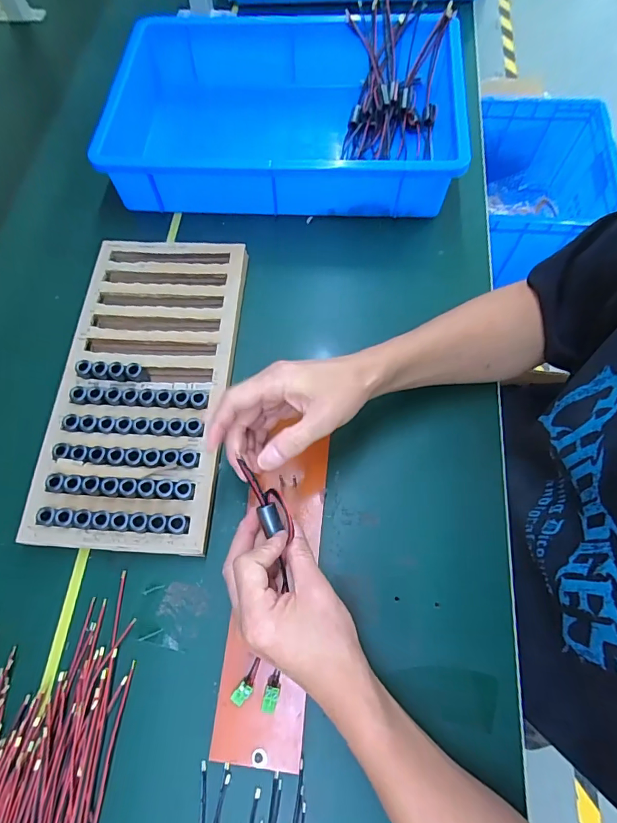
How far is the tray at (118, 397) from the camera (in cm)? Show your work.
Endpoints: (158, 242), (112, 552)
Physical size ≈ 33.3 cm
Apparent size = √((158 - 112)² + (552 - 242)²) = 313 px
Focal length ≈ 430 px
Depth = focal length × physical size / apparent size = 430 × 33.3 / 313 = 45.7 cm
